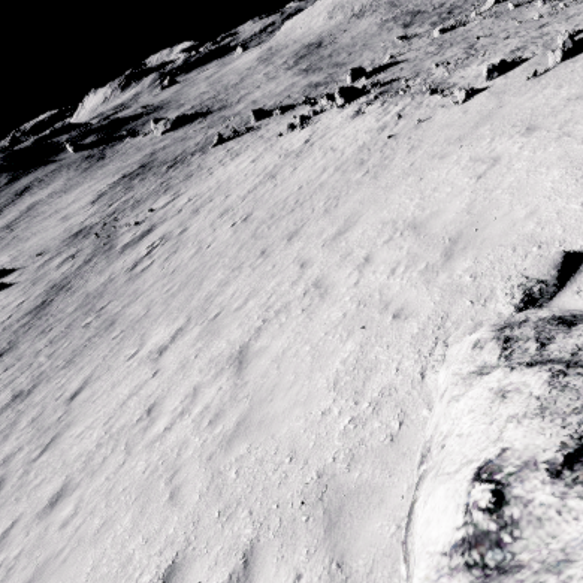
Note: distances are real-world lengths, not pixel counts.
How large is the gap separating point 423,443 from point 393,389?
133cm

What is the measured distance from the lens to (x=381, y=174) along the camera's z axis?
43.3ft

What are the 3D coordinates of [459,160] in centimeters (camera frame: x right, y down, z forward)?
(362, -288, 1065)

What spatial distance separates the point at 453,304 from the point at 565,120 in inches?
199

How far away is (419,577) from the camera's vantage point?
123 inches

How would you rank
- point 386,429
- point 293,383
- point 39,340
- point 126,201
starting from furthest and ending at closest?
point 126,201 > point 39,340 > point 293,383 > point 386,429

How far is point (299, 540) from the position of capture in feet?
16.9

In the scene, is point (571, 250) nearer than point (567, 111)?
Yes

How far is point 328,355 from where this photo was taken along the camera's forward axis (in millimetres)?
7602

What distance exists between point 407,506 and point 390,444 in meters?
0.79

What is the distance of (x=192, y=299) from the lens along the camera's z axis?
530 inches

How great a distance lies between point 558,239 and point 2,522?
34.8 feet

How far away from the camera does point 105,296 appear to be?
60.2 ft

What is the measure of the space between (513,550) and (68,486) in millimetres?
8390

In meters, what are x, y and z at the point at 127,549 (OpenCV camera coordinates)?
(-2.25, 3.50, 6.53)

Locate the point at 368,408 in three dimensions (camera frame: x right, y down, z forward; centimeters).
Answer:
(92, 142, 607)

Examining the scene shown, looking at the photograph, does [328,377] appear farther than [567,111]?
No

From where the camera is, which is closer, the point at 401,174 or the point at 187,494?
the point at 187,494

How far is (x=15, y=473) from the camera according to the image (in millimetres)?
10313

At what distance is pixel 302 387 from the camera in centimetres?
728

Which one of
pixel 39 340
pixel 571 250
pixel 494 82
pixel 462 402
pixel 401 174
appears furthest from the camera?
pixel 39 340

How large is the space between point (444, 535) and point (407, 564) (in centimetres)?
94

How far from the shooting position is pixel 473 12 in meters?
47.5
